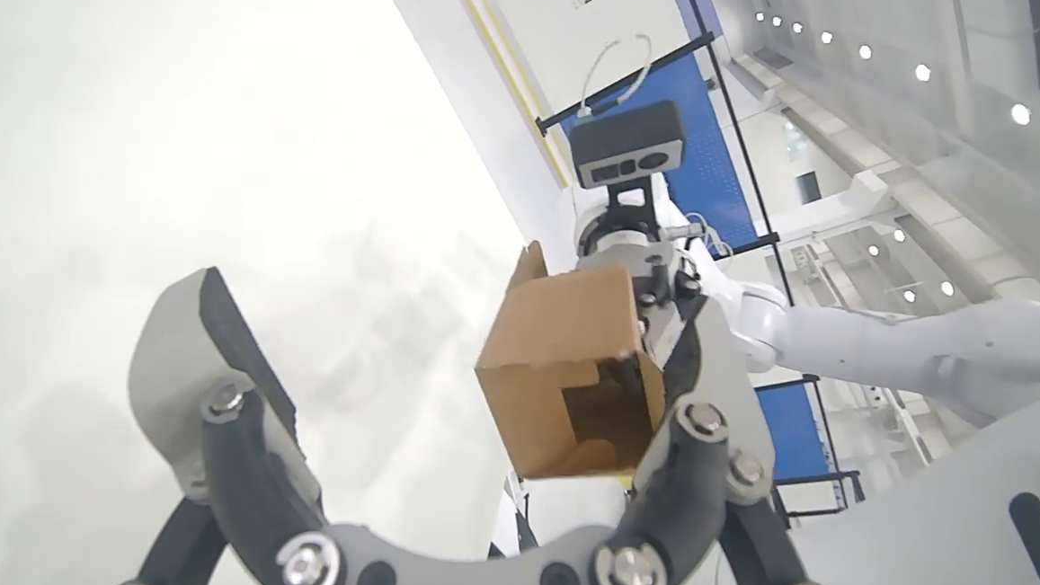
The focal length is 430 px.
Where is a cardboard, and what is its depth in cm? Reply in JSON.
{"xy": [569, 383], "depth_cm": 20.5}
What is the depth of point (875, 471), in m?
3.93
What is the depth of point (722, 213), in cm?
296.4
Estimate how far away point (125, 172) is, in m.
0.26
